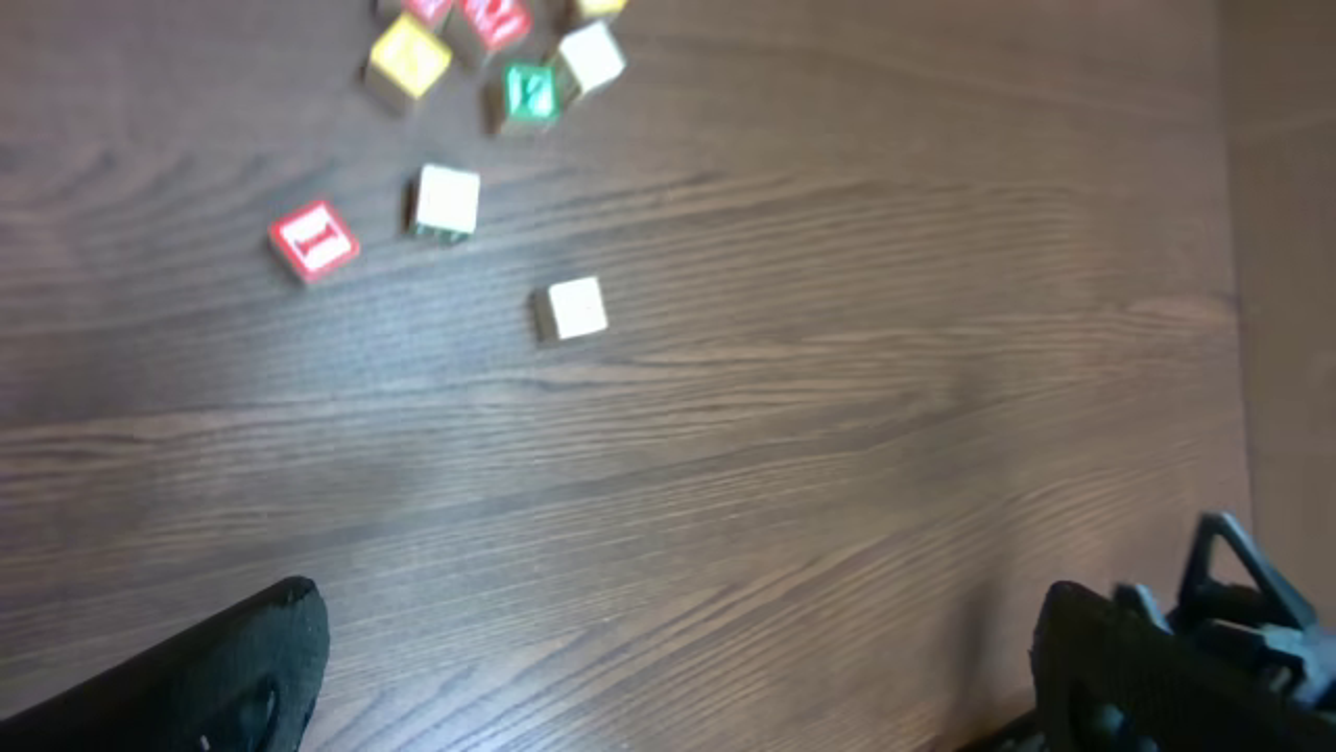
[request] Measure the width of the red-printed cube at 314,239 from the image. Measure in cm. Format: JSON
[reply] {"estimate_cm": 3.1}
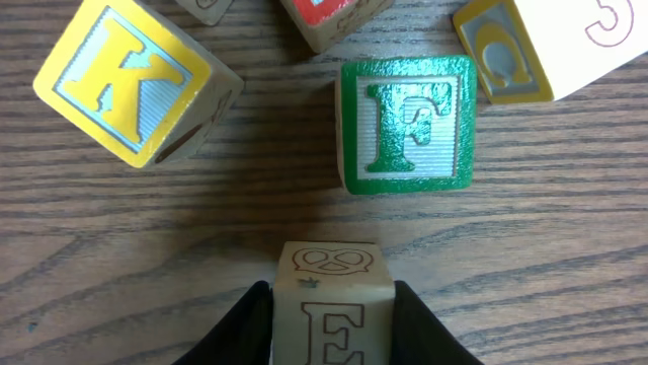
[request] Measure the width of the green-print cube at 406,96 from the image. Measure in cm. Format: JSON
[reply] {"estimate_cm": 3.0}
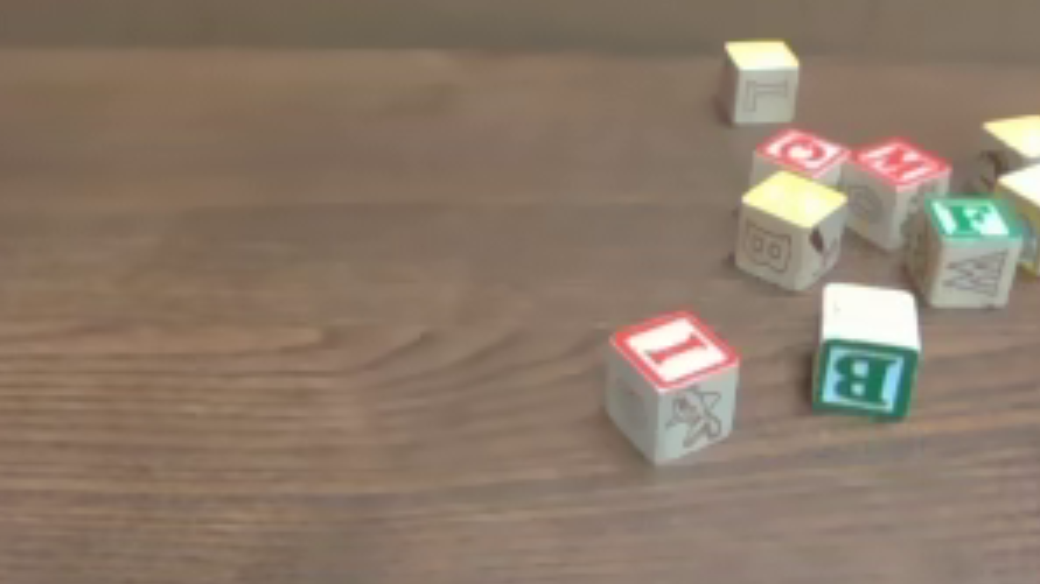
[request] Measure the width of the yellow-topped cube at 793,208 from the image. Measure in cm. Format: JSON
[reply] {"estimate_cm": 3.7}
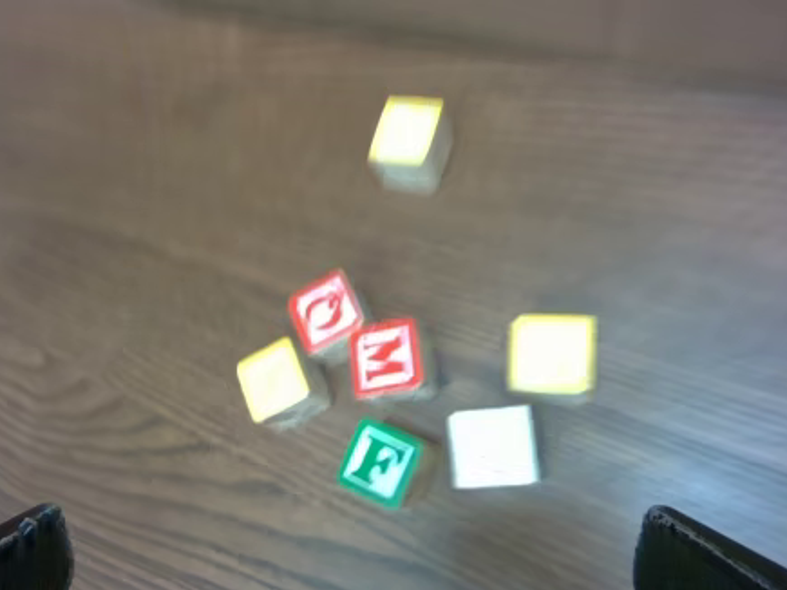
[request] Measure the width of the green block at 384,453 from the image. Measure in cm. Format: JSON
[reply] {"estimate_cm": 2.8}
